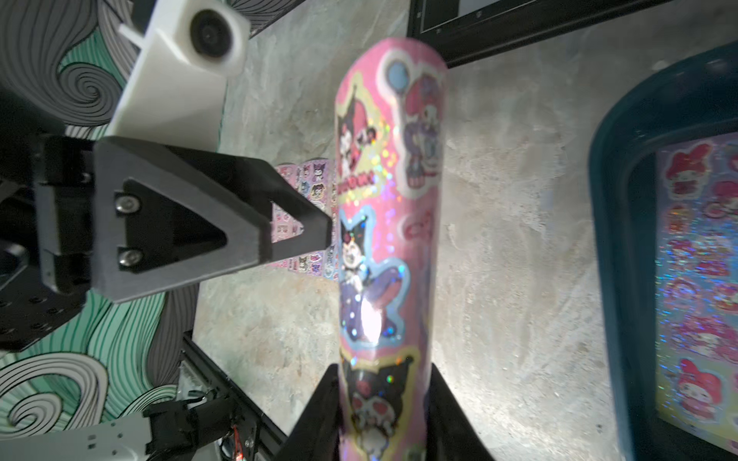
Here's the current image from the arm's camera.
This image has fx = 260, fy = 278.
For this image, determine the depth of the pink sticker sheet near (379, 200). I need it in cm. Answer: 6.3 cm
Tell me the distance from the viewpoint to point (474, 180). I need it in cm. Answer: 25.9 cm
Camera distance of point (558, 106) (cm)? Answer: 22.2 cm
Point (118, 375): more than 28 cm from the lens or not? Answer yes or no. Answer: yes
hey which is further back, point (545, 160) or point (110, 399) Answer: point (110, 399)
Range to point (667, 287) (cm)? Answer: 17.3 cm
